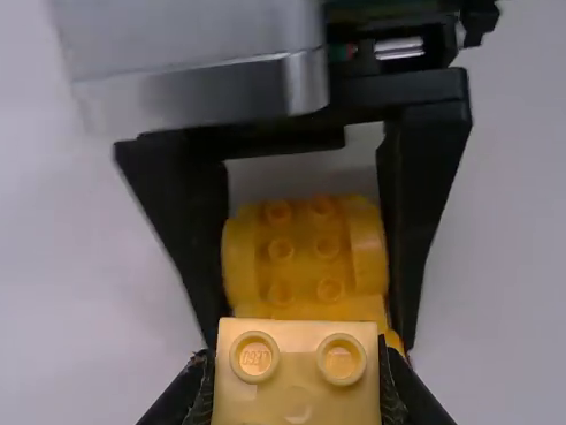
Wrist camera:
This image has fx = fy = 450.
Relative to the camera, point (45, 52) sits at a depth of 0.28 m.
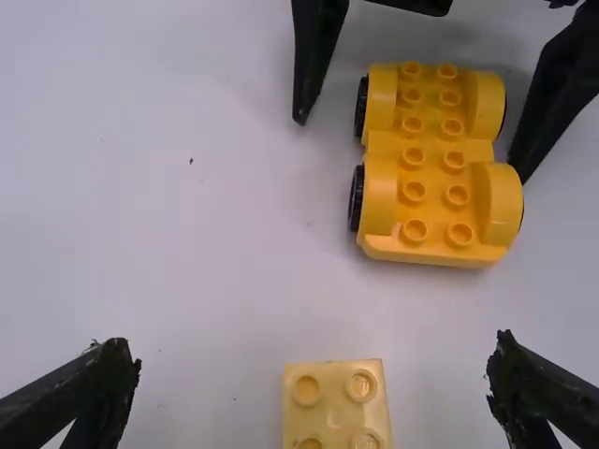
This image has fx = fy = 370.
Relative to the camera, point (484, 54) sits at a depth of 0.20 m.
